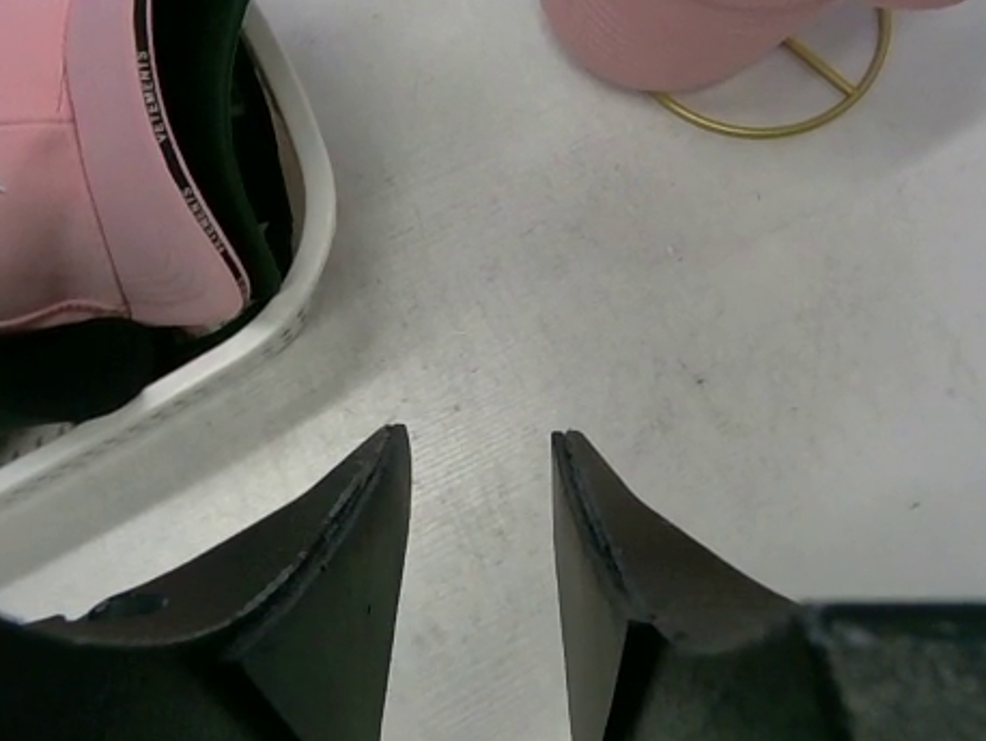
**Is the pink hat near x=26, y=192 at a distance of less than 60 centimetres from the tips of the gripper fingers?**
yep

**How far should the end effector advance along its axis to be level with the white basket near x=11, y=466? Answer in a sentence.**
The remaining forward travel before the fingers are even with the white basket near x=11, y=466 is 80 millimetres.

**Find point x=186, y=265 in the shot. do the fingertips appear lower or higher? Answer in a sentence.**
The fingertips are lower in the shot.

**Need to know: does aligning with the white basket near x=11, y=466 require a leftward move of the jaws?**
yep

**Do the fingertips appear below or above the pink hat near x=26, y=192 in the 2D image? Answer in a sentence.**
In the 2D image, the fingertips are below the pink hat near x=26, y=192.

